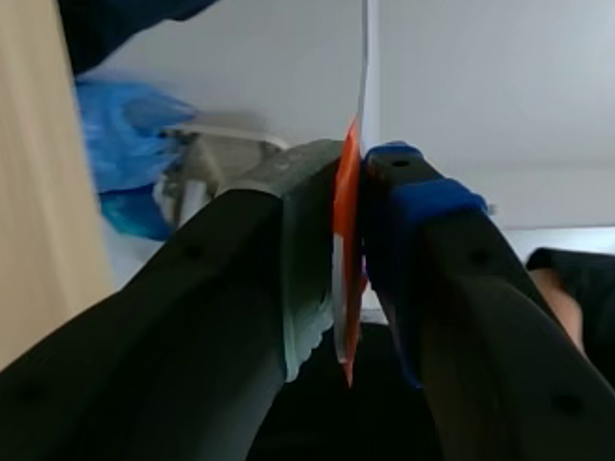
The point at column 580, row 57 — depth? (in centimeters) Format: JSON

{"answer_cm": 161.7}

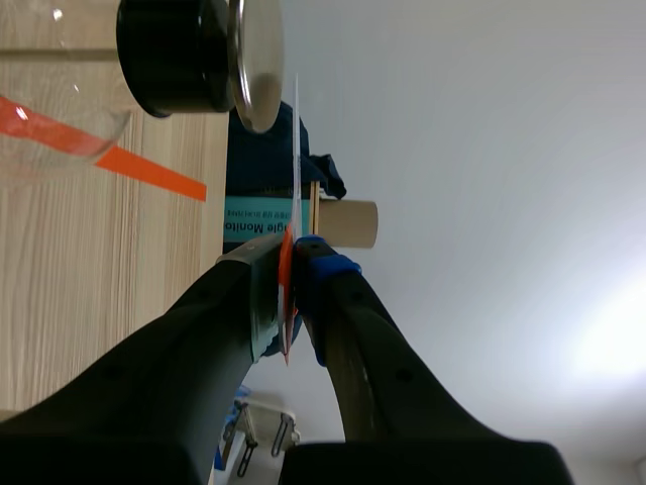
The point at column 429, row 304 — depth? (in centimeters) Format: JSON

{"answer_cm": 135.2}

